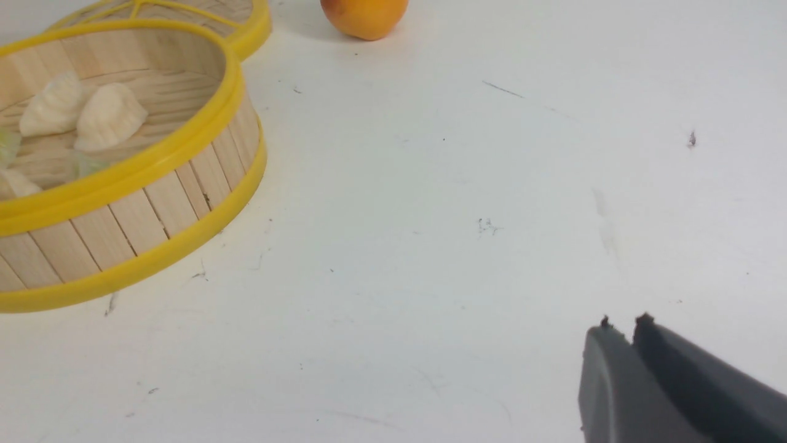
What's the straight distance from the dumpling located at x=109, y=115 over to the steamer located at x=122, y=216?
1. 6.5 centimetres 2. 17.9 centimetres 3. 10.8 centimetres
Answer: 3
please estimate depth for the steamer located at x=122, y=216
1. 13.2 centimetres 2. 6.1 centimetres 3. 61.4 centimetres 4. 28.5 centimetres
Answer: 4
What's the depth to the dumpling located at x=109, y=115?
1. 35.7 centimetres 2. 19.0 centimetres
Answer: 1
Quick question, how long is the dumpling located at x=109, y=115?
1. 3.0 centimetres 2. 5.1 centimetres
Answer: 2
